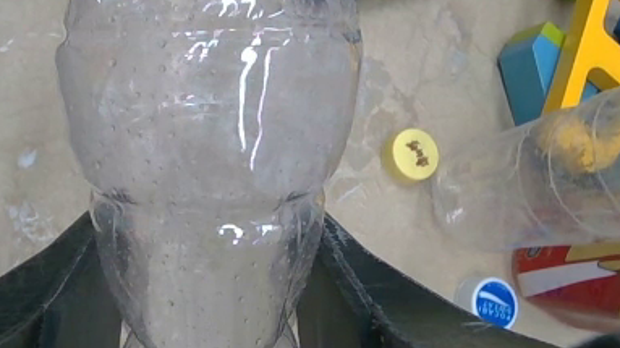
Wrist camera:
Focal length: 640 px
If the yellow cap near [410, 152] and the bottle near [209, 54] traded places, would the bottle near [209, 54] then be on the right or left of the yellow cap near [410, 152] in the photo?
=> right
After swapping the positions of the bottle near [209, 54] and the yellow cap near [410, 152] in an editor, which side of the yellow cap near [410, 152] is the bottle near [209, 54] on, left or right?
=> right
